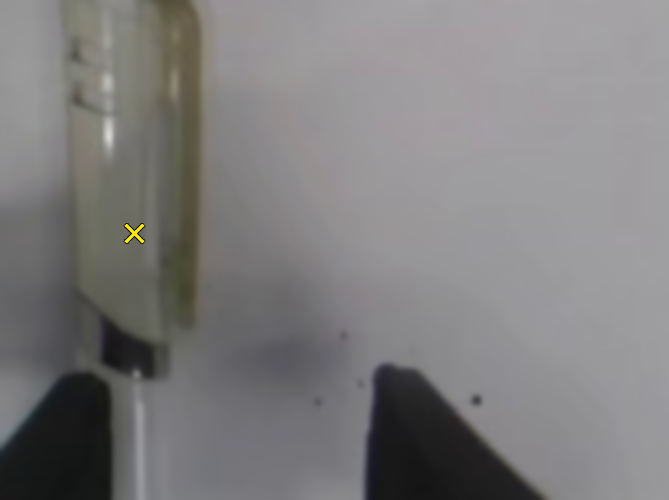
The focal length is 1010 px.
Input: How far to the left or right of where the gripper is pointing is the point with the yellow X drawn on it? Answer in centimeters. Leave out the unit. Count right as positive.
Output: -1.2
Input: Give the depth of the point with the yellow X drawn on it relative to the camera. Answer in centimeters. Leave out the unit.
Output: 11.9
